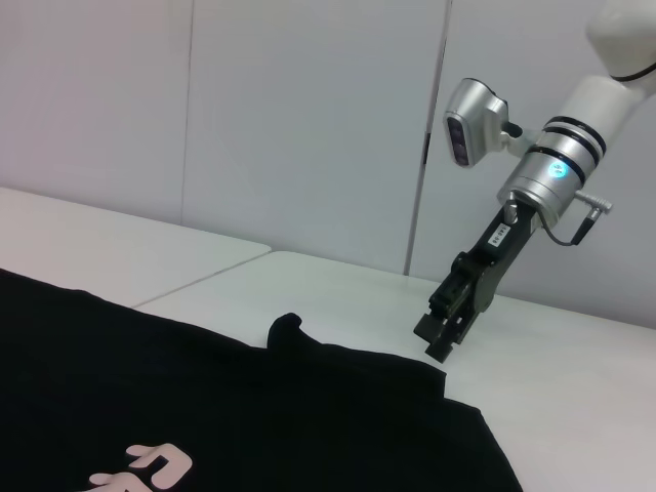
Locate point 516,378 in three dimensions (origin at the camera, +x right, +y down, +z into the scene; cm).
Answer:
(17.9, 11.9, 57.7)

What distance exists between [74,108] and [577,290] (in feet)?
2.654

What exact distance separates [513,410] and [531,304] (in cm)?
33.1

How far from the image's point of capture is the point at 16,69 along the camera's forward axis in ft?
3.399

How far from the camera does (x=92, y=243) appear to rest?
0.839 m

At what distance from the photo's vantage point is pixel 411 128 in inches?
33.47

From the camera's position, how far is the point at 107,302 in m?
0.622

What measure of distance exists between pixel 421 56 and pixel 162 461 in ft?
2.065

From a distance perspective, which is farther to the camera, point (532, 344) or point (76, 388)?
point (532, 344)

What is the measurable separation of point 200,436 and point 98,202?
0.720 m

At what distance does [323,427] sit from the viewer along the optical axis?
43.7 centimetres

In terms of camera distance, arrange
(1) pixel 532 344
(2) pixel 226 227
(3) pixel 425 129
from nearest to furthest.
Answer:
(1) pixel 532 344, (3) pixel 425 129, (2) pixel 226 227

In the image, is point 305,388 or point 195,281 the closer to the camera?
point 305,388

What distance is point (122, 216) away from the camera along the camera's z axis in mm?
1002

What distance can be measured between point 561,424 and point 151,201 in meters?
0.723

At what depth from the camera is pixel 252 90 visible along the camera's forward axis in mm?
912

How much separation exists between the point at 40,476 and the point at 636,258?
715 mm

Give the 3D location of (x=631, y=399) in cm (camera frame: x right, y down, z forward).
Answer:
(27.7, 13.4, 56.3)

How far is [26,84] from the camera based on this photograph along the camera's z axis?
1.037 m

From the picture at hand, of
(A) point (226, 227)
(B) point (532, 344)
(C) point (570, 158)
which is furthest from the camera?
(A) point (226, 227)

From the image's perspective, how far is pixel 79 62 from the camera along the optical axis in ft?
3.266

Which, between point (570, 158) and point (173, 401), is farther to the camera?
point (570, 158)

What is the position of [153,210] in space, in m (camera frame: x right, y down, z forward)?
(-0.271, -0.063, 1.012)
